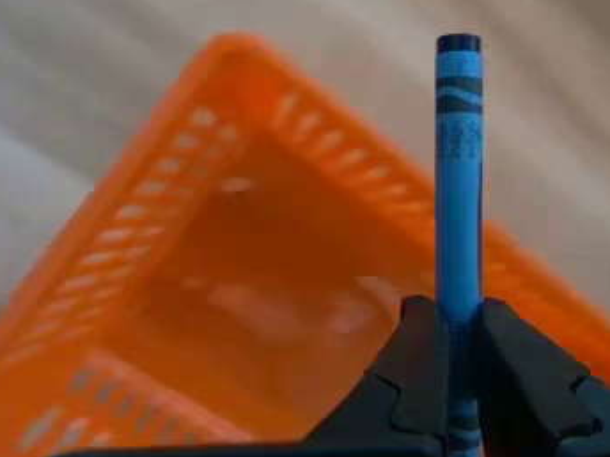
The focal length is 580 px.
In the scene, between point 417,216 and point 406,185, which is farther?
point 417,216

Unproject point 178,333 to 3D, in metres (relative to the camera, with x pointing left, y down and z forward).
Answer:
(0.039, 0.033, 0.193)

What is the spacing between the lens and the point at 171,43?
184 mm

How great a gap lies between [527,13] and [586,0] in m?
0.023

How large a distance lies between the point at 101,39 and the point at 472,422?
0.154m

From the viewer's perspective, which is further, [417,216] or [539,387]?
[417,216]

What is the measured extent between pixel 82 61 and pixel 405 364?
0.149 m

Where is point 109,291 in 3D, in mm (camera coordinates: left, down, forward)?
(55, 18, 178)

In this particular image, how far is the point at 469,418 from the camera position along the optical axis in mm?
90

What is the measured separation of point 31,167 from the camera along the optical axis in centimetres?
18.7

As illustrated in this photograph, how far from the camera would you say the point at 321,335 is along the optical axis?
0.641 feet

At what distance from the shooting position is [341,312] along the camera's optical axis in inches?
7.65

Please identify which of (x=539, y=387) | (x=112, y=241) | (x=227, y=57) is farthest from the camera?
(x=112, y=241)

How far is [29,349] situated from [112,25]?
0.095m

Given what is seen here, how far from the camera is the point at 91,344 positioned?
0.188 metres

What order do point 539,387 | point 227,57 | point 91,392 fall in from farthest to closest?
point 91,392 → point 227,57 → point 539,387

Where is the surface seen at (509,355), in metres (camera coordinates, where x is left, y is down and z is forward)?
(-0.028, 0.018, 0.076)

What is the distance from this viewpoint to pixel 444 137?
0.092m

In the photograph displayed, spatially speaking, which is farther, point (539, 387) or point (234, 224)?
point (234, 224)

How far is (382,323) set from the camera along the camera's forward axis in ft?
0.641

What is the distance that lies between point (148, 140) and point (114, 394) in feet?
0.297

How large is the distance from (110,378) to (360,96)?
0.384 ft

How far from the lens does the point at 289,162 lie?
18.6 cm
